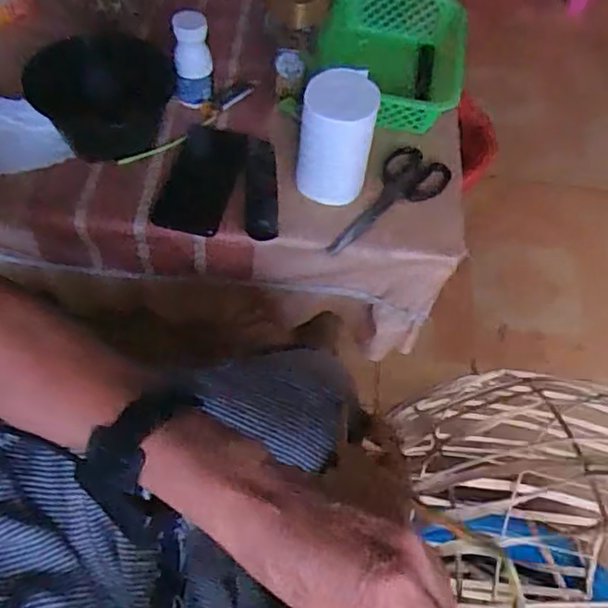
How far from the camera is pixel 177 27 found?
0.708m

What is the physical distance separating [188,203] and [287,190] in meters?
0.125

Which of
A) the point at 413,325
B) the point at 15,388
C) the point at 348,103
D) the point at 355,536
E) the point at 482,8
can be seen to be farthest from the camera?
the point at 482,8

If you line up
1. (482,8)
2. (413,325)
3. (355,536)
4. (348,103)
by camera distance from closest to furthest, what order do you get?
(355,536), (348,103), (413,325), (482,8)

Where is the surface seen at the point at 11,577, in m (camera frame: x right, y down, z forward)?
(-0.207, 0.193, 0.438)

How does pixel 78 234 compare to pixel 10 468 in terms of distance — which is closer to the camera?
pixel 10 468

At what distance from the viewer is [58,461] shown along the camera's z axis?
0.503m

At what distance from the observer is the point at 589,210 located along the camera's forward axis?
1.316 meters

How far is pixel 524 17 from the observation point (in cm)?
159.6

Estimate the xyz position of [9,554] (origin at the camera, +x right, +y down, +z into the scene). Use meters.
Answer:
(-0.212, 0.180, 0.445)

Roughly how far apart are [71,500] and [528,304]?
0.999 metres

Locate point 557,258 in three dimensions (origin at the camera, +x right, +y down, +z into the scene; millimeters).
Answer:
(520, -94, 1268)

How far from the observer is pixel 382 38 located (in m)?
0.923

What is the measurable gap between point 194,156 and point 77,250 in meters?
0.183

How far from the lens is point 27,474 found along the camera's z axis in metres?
0.488

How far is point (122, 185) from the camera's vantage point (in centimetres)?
71.2

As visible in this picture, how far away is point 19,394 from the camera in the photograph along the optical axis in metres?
0.381

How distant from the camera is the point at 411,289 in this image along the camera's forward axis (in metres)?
0.738

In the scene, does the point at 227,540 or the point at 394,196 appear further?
the point at 394,196

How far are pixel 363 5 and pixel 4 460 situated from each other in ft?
2.504

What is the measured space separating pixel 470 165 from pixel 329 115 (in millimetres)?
481

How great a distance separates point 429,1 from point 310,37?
0.182 m
